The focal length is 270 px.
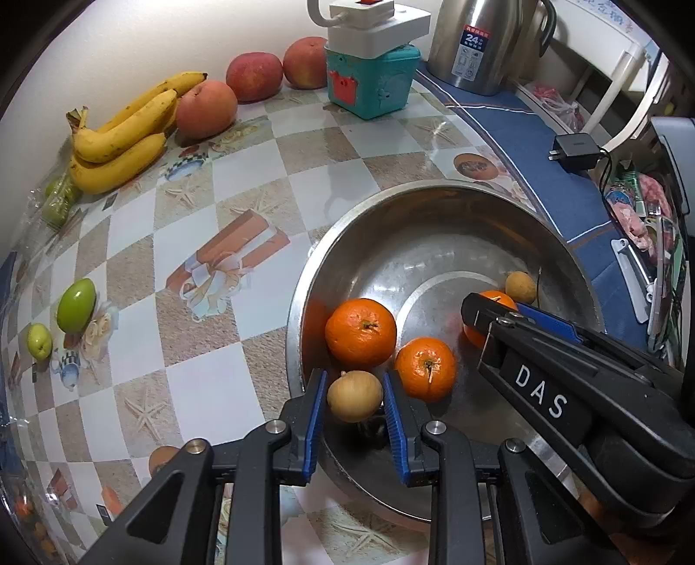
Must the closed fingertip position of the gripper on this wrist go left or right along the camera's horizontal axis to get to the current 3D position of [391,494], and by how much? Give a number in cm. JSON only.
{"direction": "right", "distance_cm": 2.2}

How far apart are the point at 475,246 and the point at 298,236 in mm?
135

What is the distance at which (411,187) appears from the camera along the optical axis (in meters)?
0.165

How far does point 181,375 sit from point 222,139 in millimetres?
237

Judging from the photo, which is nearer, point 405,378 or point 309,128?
point 405,378

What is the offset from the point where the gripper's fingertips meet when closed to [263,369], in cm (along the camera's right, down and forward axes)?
(-5.6, 0.6, 2.9)

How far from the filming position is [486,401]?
157 mm

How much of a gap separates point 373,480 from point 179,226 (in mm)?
237

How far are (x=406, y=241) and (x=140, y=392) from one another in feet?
0.754

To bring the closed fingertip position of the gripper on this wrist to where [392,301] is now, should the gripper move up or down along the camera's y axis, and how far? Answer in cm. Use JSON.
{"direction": "up", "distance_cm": 3.8}

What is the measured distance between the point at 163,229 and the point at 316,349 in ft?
0.585

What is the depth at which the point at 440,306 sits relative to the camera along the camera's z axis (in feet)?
0.576

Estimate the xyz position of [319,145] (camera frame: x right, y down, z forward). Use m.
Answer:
(-0.030, -0.149, 0.215)

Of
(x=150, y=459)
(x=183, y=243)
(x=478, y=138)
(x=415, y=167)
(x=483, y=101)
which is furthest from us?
(x=483, y=101)

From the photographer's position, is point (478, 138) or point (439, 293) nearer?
point (439, 293)

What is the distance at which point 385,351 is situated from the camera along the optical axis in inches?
5.47

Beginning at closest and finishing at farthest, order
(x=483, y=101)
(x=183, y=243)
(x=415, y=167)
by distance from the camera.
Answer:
(x=183, y=243)
(x=415, y=167)
(x=483, y=101)

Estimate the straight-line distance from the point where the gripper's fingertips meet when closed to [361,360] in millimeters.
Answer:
11

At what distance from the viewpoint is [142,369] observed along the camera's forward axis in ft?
0.500

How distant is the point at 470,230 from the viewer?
187mm

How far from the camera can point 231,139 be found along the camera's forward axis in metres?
0.219

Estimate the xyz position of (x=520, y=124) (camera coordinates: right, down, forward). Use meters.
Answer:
(0.245, -0.263, 0.262)

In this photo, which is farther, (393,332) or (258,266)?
(258,266)

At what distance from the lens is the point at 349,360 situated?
0.454 feet

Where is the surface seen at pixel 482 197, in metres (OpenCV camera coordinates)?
(0.098, -0.081, 0.171)

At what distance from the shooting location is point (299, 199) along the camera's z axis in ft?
0.638

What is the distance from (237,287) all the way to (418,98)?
311mm
